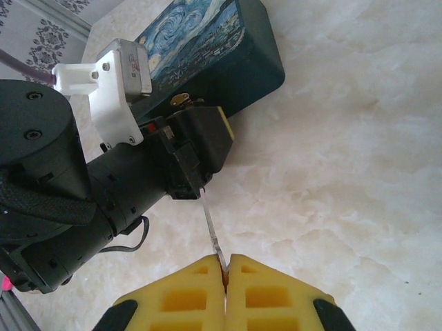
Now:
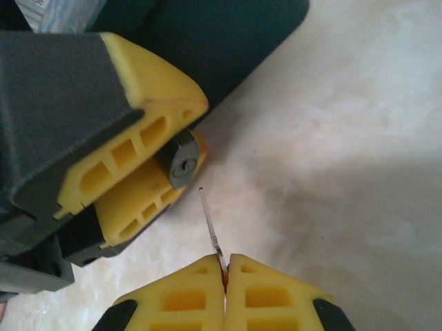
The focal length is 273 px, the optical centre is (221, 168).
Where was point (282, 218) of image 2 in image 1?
[300, 207]
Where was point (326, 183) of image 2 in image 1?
[323, 192]
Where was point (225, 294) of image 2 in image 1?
on the gripper
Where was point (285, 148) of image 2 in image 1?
[303, 173]
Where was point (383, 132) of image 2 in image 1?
[350, 171]
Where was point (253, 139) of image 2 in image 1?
[285, 165]
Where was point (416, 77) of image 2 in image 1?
[365, 149]
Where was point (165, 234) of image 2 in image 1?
[225, 214]
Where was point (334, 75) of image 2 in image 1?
[330, 140]
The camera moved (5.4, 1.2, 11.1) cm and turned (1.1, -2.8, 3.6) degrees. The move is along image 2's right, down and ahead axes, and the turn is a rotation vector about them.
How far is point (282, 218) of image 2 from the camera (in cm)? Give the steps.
Same point in image 1: (300, 207)
Lens distortion: small
With the camera's turn undone = (300, 207) rotated by (-1.1, 2.8, -3.6) degrees = (317, 207)
Disparity in x = 317 - 282 = 35 px
Pixels from centre = 317 - 221 = 96 px
Depth = (focal length * move right - pixels from centre * move ahead) / disparity = (273 * 5.4 - 96 * 11.1) / 35 = (1474.2 - 1065.6) / 35 = 408.6 / 35 = 11.7 cm
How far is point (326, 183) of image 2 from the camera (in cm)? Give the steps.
Same point in image 1: (323, 192)
Lens distortion: small
With the camera's turn undone = (323, 192) rotated by (-1.1, 2.8, -3.6) degrees = (340, 191)
Disparity in x = 340 - 326 = 14 px
Pixels from centre = 340 - 221 = 119 px
Depth = (focal length * move right - pixels from centre * move ahead) / disparity = (273 * 5.4 - 119 * 11.1) / 14 = (1474.2 - 1320.9) / 14 = 153.3 / 14 = 11.0 cm
